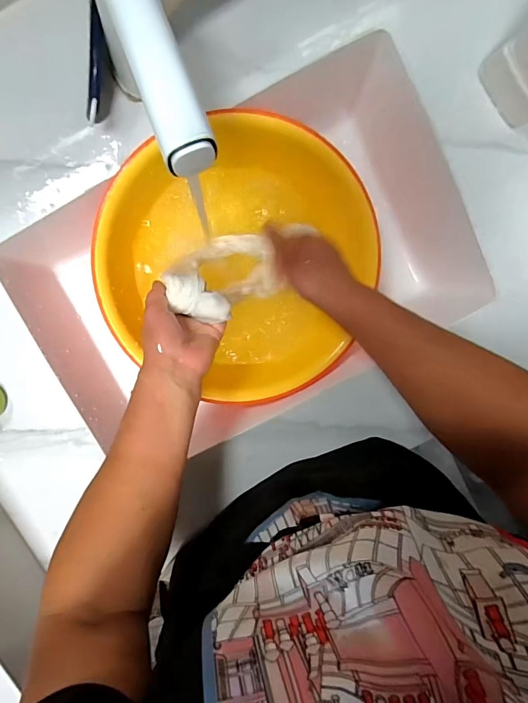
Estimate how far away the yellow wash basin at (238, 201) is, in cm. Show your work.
Opposite edges: (236, 108), (236, 402)
Physical size ≈ 36.5 cm
Apparent size = 402 − 108 = 294 px
Focal length ≈ 390 px
Distance from the camera = focal length × physical size / apparent size = 390 × 36.5 / 294 = 48.4 cm
